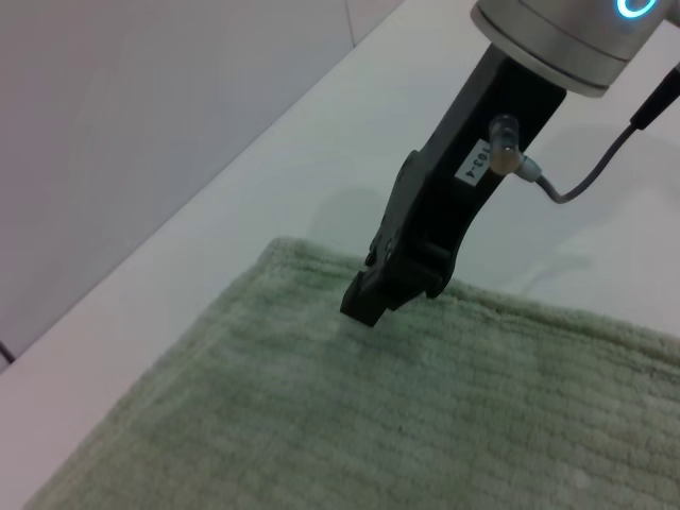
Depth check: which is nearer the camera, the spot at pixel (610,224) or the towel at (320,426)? towel at (320,426)
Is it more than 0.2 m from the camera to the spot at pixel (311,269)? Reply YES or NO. YES
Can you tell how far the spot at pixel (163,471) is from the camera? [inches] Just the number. 11.6
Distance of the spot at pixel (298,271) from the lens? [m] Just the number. 0.371
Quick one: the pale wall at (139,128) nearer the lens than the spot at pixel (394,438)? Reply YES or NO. NO
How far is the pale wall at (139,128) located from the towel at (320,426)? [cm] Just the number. 22.9
